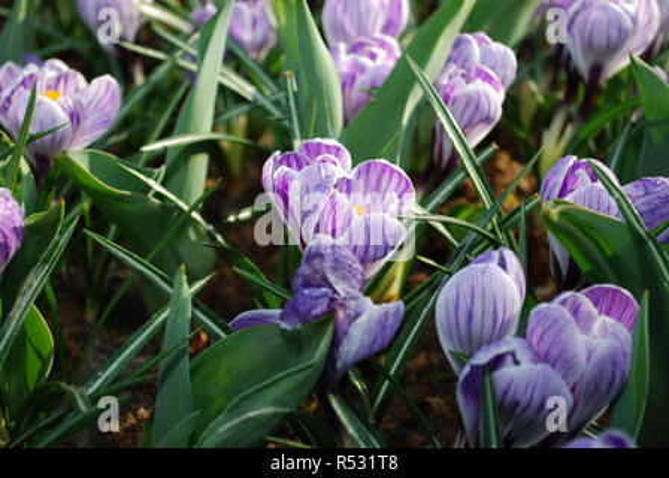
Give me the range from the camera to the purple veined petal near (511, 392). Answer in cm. 40.9cm
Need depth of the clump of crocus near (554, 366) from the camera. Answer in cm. 41.1cm
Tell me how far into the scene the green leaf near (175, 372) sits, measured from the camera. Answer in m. 0.451m
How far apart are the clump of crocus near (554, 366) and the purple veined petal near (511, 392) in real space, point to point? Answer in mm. 17mm
